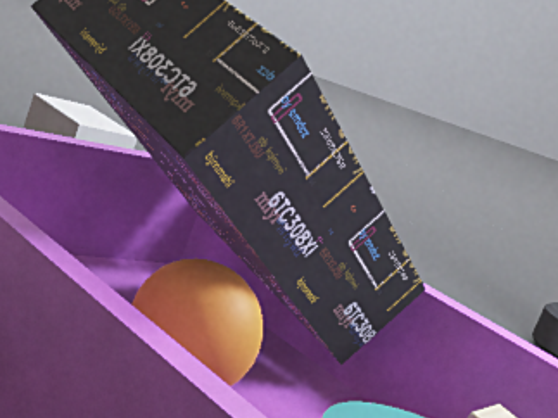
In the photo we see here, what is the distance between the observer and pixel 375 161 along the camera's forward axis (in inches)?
68.97

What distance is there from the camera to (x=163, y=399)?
0.973ft

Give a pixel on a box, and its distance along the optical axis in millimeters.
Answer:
(237, 135), 378 millimeters

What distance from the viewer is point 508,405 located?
490 mm

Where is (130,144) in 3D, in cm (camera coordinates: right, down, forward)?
(-13.7, -5.9, 85.8)

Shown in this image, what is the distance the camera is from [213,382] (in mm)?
295

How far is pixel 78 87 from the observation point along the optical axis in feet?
4.294

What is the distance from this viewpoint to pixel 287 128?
0.393 m

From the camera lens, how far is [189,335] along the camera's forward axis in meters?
0.422

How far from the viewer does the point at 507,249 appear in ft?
4.272
